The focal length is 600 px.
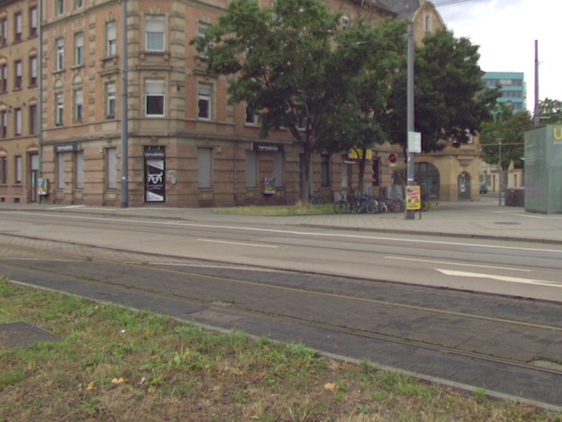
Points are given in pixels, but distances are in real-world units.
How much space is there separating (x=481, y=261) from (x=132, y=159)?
2483 centimetres

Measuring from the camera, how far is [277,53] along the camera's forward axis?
2597cm

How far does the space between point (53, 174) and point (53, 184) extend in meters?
0.64

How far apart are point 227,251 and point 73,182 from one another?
88.6ft

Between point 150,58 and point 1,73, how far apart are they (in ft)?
57.1

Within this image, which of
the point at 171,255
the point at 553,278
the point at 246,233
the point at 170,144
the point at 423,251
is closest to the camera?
the point at 553,278

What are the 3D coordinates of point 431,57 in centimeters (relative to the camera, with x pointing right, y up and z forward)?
(968, 959, 3797)

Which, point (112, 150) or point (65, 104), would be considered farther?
point (65, 104)

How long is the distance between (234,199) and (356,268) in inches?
1052

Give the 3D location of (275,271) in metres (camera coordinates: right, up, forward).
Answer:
(-0.09, -0.99, 10.21)

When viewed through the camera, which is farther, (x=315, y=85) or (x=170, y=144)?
(x=170, y=144)

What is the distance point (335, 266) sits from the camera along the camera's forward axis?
10.9m

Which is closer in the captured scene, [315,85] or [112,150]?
[315,85]

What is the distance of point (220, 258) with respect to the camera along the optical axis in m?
12.1

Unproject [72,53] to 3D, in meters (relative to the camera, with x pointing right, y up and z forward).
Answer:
(-13.10, 9.64, 37.53)

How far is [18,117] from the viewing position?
42701 millimetres

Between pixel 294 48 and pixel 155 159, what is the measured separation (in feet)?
37.4

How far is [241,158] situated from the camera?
3744cm

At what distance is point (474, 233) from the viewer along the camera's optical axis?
18.1 metres

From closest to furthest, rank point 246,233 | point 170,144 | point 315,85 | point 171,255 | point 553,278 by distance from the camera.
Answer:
1. point 553,278
2. point 171,255
3. point 246,233
4. point 315,85
5. point 170,144

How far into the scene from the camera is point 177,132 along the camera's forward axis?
110 ft

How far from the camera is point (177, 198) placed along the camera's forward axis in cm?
3372

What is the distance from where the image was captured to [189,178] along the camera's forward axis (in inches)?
1349
